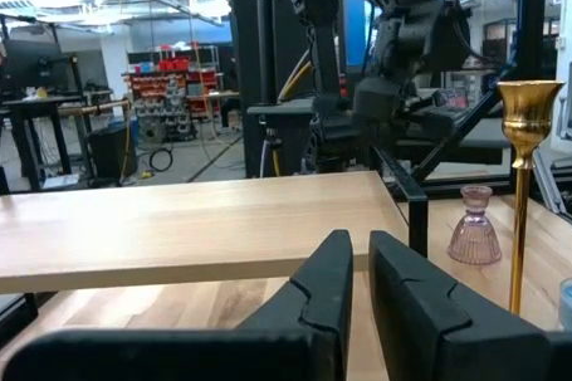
With the gripper as reference, the gold candle stick holder at (527, 96) sits to the right.
To bring the jaws onto the gold candle stick holder at (527, 96) vertically in the wrist view, the gripper should travel 19 mm up.
The distance from the camera to the gold candle stick holder at (527, 96) is 236 mm.
